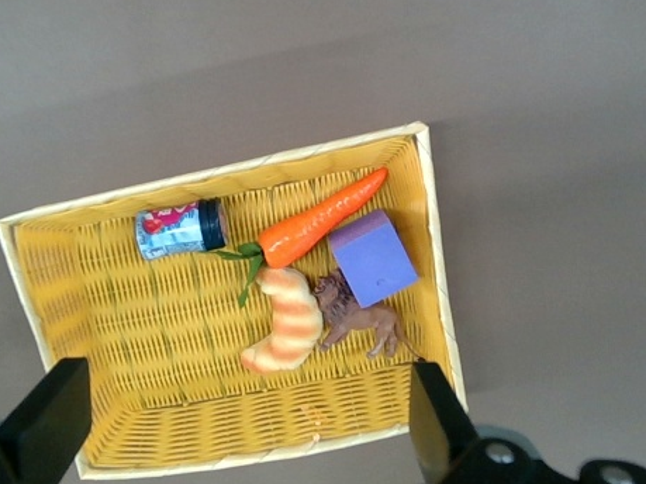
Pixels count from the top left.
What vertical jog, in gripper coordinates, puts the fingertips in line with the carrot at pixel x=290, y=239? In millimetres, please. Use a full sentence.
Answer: The TCP, moving up or down in the gripper's own frame to center on the carrot at pixel x=290, y=239, needs to go 41 millimetres down.
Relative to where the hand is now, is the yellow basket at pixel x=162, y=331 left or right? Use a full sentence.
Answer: The lateral correction needed for the yellow basket at pixel x=162, y=331 is to the left.
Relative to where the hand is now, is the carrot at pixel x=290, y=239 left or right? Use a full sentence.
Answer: The lateral correction needed for the carrot at pixel x=290, y=239 is to the right.
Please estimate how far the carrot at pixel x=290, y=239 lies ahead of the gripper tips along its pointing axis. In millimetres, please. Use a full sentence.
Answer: The forward offset of the carrot at pixel x=290, y=239 from the gripper's fingertips along the gripper's axis is 345 millimetres.
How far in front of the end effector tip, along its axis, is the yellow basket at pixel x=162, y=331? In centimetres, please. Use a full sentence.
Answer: Along where the gripper points, the separation between its tips and the yellow basket at pixel x=162, y=331 is 38.6 centimetres.
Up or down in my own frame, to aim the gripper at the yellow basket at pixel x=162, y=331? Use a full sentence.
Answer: To aim directly at the yellow basket at pixel x=162, y=331, the end effector must shift, in its own frame, down.
